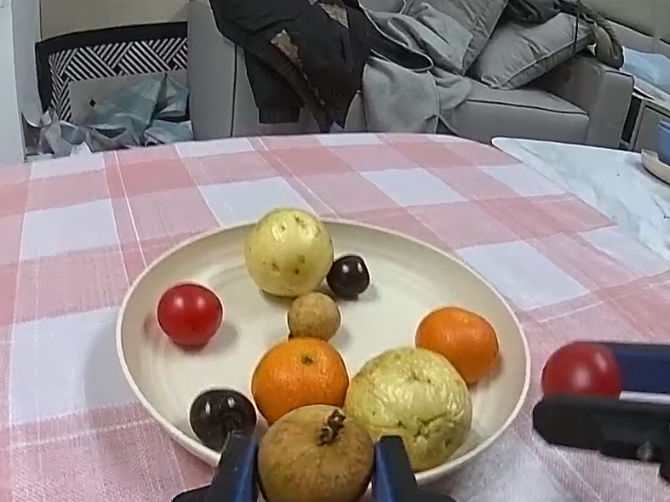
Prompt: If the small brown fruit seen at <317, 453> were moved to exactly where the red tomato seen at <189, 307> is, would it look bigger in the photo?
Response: No.

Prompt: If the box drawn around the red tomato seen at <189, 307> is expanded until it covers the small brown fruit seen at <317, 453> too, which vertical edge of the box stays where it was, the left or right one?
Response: Left.

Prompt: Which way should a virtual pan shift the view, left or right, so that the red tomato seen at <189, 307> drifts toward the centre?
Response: Left.

